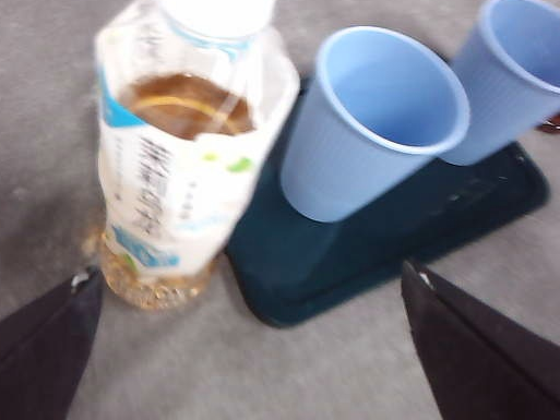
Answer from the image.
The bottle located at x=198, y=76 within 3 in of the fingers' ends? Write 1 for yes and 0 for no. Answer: 1
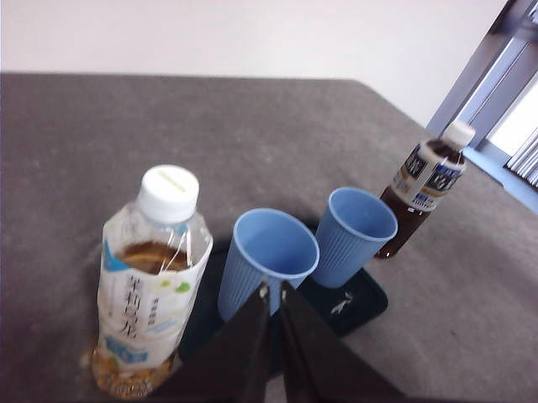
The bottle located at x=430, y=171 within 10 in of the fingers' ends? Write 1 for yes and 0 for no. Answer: 0
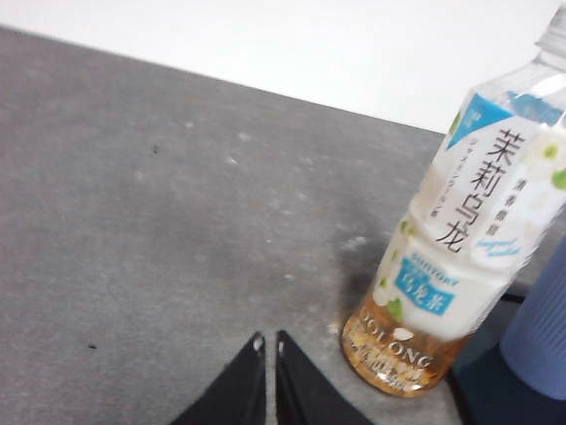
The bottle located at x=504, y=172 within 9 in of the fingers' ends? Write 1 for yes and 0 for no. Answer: 1
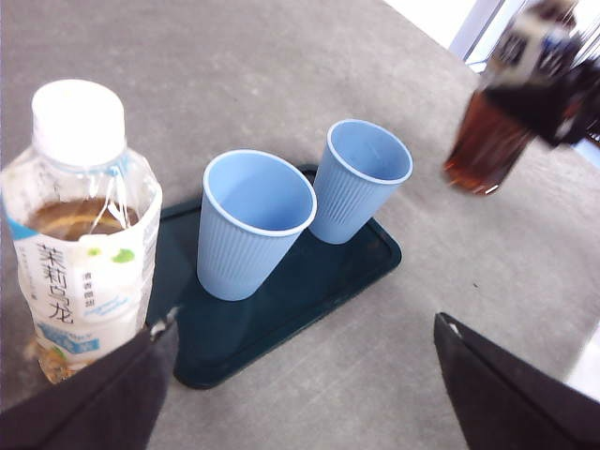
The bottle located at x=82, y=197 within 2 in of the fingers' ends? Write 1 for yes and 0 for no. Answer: 0
